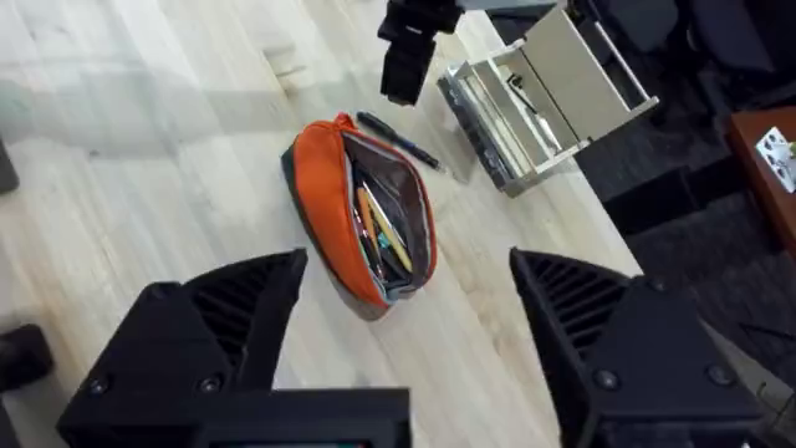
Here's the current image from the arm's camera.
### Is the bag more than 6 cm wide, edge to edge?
Yes

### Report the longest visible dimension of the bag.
21.8 cm

